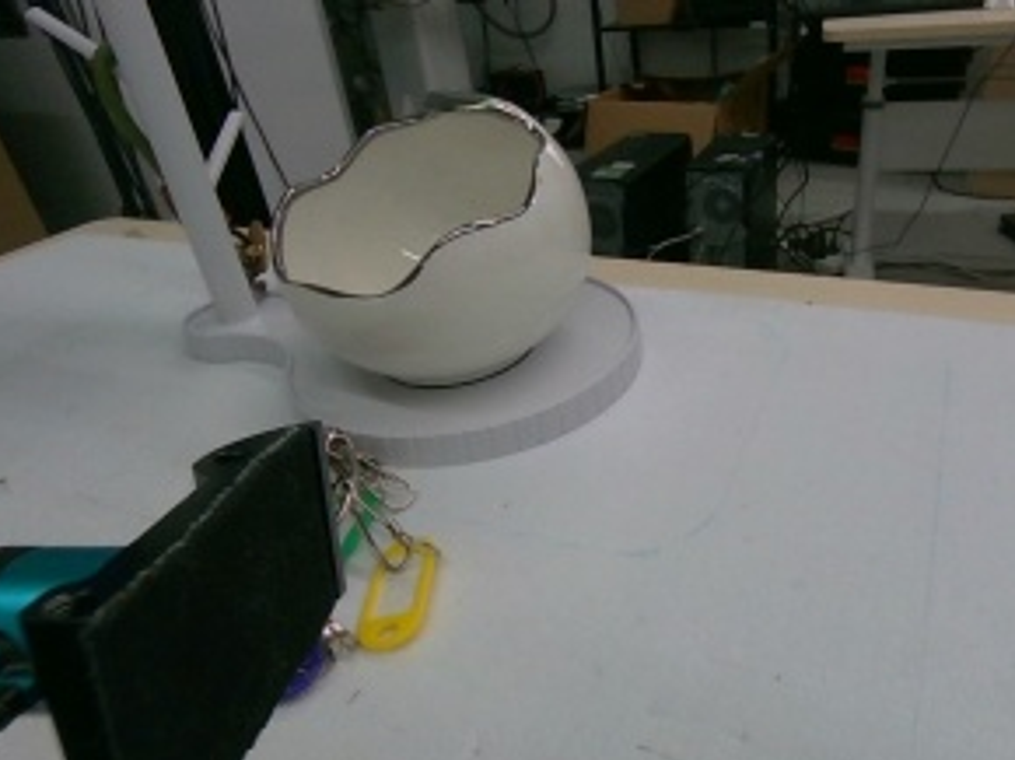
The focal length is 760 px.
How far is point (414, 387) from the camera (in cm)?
33.1
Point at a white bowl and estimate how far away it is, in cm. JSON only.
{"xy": [477, 190], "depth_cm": 35.4}
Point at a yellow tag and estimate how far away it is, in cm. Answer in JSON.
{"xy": [386, 632], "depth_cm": 23.3}
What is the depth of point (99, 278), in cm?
52.4
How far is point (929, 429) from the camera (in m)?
0.301
